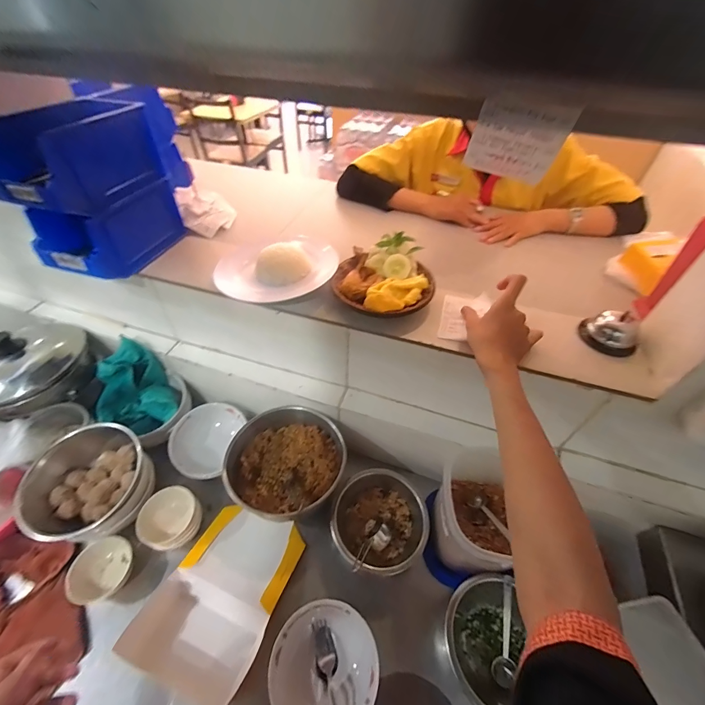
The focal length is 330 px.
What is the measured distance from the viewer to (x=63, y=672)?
0.37m

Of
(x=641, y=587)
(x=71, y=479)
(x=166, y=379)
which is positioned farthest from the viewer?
(x=166, y=379)

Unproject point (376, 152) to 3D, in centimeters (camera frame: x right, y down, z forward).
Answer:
(6.2, -50.8, 84.9)

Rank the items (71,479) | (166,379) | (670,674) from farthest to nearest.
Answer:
(166,379), (71,479), (670,674)

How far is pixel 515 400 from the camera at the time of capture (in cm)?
38.8

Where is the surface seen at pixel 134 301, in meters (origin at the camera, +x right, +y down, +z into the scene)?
(-0.690, -0.161, 1.056)

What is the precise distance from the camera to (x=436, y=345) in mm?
519

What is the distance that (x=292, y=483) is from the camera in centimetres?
66.1

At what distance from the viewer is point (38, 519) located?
23.46 inches

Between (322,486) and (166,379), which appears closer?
(322,486)

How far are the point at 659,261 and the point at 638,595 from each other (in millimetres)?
567

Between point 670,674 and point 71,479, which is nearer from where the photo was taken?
point 670,674

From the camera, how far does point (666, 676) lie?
465 millimetres

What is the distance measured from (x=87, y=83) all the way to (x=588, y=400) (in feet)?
3.28

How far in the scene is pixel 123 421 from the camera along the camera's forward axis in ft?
2.40

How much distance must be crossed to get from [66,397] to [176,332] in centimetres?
27.1

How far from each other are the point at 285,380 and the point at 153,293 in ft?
1.05

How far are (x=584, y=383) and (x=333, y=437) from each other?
45.2cm

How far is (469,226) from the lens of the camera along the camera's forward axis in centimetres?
78.9

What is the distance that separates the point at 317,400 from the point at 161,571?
16.25 inches

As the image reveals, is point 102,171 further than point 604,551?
No

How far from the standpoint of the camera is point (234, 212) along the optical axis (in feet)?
2.70

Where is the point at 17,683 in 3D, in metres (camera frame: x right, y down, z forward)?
(-0.341, 0.337, 0.340)
